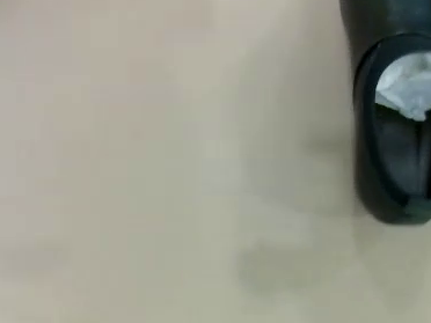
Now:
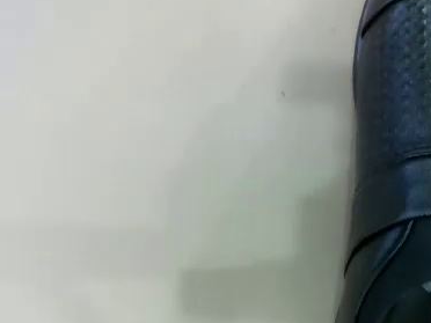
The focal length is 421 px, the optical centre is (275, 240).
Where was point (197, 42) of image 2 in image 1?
[248, 1]
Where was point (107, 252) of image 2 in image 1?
[195, 134]
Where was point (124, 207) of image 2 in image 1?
[207, 101]
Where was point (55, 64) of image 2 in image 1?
[156, 19]
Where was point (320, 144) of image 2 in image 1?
[327, 51]
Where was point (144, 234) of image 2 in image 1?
[221, 117]
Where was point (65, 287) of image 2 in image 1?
[162, 165]
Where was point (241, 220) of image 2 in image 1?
[285, 101]
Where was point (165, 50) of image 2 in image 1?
[229, 6]
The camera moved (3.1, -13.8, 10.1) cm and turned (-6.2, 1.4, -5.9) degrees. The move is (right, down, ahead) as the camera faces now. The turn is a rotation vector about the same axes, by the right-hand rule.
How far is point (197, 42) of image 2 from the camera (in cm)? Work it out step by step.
Match in image 1: (248, 1)
Lens distortion: too large to triangulate
Estimated depth: about 19.0 cm
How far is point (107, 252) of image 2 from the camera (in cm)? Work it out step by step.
Match in image 1: (195, 134)
Lens distortion: too large to triangulate
Estimated depth: about 22.3 cm
